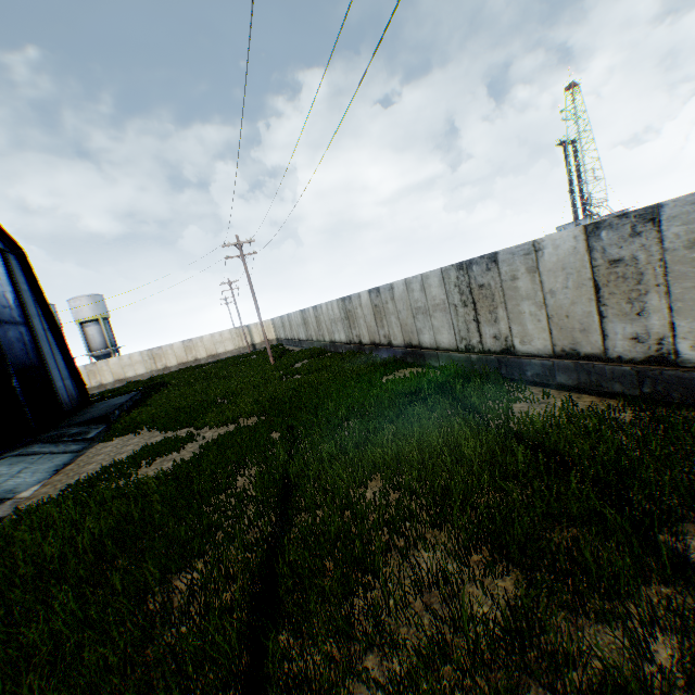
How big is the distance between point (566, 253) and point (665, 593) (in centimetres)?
659

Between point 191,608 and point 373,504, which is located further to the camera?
point 373,504

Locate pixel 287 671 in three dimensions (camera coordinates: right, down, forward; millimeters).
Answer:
(-548, 2950, 3162)

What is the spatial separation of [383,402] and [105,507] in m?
7.18

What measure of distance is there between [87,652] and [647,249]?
9.99 m

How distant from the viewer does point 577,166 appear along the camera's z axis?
76.6 metres

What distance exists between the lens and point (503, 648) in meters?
2.98

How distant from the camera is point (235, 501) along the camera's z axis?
7145mm

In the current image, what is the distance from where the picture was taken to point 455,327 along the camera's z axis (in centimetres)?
1190

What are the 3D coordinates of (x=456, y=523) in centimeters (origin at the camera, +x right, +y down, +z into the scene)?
(141, 228, 448)

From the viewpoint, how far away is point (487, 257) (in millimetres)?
9773

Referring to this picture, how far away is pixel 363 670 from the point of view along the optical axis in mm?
3338

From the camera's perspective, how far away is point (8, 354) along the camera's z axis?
17.9 meters

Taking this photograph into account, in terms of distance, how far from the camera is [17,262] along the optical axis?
21.7m

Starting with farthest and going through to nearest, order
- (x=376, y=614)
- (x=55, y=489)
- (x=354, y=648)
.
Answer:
(x=55, y=489) → (x=376, y=614) → (x=354, y=648)

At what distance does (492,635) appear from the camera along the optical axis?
3.16 meters

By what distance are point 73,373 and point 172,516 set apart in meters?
24.2

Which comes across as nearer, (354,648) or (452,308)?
(354,648)

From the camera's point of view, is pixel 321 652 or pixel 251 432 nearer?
pixel 321 652

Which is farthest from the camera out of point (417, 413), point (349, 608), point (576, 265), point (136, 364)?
point (136, 364)

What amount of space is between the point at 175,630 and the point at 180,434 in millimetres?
10257

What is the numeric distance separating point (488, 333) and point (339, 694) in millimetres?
9338

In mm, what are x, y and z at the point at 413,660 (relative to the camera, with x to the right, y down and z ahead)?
(585, 2787, 3092)
